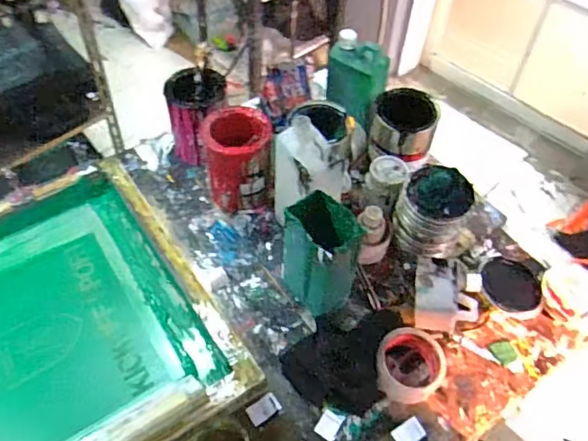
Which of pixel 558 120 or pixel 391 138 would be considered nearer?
pixel 391 138

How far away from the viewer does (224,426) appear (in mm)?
667

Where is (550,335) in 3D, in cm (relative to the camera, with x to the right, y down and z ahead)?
(38.6, 17.4, 76.8)

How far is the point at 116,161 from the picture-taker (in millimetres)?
926

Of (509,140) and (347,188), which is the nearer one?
(347,188)

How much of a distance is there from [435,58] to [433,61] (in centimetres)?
1.6

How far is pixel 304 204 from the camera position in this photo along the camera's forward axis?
0.643m

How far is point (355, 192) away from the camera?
93.3cm

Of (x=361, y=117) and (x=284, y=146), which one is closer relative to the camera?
(x=284, y=146)

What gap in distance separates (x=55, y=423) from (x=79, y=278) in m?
0.223

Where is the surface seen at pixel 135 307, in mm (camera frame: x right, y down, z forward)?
(-234, 128, 755)

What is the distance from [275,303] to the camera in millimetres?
796

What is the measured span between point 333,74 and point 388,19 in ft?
5.470

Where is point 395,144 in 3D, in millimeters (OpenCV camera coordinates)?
(167, -125, 839)

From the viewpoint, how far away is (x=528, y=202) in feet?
6.673

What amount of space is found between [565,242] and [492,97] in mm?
801

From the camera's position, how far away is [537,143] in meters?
2.155

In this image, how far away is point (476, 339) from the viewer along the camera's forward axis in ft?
2.510

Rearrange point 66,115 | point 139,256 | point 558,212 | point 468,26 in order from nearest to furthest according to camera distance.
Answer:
point 139,256
point 66,115
point 558,212
point 468,26

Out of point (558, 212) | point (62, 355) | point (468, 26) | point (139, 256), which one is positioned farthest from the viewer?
point (468, 26)

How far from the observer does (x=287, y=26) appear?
2194mm

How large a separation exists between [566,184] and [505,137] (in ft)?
1.175

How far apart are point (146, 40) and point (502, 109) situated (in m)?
1.783
